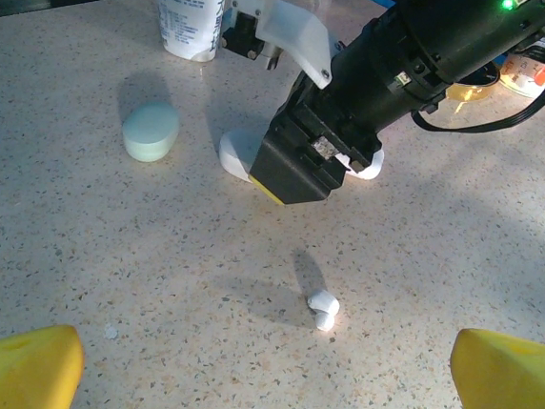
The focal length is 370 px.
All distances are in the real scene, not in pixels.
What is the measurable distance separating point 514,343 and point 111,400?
196 mm

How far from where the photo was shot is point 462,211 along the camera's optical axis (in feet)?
1.125

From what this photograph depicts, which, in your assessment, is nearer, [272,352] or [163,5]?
[272,352]

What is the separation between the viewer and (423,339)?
25.1 centimetres

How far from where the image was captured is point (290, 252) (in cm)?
27.9

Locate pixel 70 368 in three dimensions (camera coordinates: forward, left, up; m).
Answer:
(0.086, 0.048, -0.039)

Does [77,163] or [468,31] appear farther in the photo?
[77,163]

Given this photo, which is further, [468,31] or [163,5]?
[163,5]

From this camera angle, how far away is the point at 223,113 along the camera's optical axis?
1.241ft

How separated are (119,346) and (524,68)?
57.9 cm

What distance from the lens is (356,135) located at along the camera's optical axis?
23.5 centimetres

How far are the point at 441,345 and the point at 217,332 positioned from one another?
0.150m

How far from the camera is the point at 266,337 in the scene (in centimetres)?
23.3

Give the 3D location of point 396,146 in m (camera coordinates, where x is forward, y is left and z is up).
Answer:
(0.391, -0.129, 0.060)

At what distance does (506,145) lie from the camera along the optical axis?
43.0 centimetres

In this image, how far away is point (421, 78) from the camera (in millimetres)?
204

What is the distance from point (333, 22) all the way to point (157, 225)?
46.1 centimetres

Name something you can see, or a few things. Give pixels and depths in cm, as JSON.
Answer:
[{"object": "white printed cup", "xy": [189, 17], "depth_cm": 39.1}, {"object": "mint-green case", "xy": [151, 132], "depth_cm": 30.4}, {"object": "speckled table", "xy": [98, 260], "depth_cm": 24.7}]
